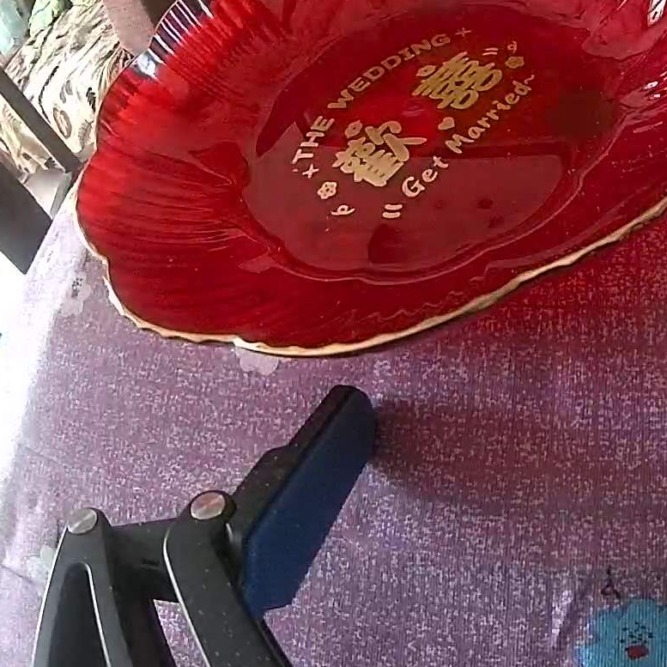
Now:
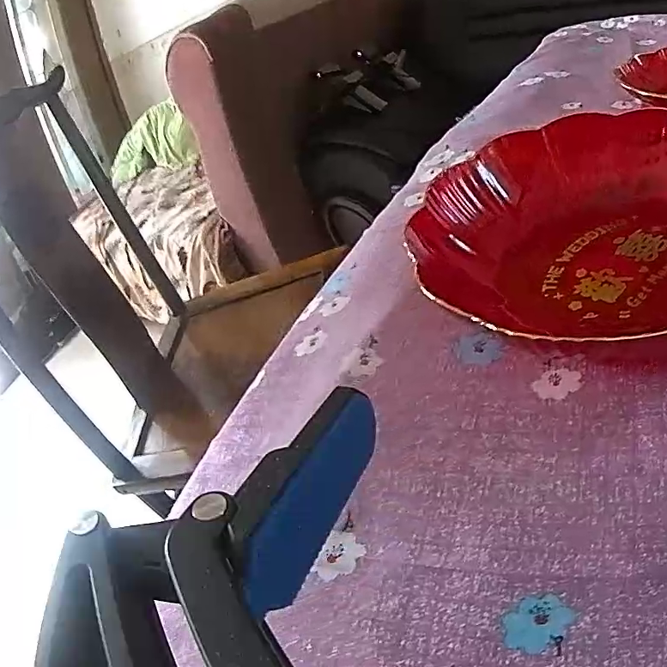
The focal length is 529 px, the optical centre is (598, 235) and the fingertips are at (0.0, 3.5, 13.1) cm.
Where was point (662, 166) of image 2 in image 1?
out of view
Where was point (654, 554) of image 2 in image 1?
out of view
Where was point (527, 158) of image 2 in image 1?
out of view
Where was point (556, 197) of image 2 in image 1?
[353, 4]
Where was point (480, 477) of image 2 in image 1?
[165, 502]
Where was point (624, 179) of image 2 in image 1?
out of view
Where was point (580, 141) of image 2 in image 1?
out of view
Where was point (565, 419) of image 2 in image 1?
[271, 413]
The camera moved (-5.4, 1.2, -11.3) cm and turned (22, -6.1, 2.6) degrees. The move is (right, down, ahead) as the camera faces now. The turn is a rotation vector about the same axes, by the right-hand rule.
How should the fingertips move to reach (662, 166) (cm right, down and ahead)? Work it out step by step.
Same point in image 1: out of view, so can't triangulate
Estimated depth ≈ 32.6 cm
Right of the camera ≈ 4.0 cm
Down from the camera ≈ -4.4 cm
Offset = (right, down, depth) − fingertips = (4.0, -4.4, 32.6) − (0.0, 3.5, 13.1) = (4.0, -7.9, 19.5) cm
Between the fingers? no
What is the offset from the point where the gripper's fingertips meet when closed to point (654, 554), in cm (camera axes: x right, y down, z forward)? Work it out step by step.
Same point in image 1: out of view, so can't triangulate
Estimated depth ≈ 15.1 cm
Right of the camera ≈ 1.9 cm
Down from the camera ≈ 10.5 cm
Offset = (right, down, depth) − fingertips = (1.9, 10.5, 15.1) − (0.0, 3.5, 13.1) = (1.9, 7.0, 2.0) cm
Between the fingers? no
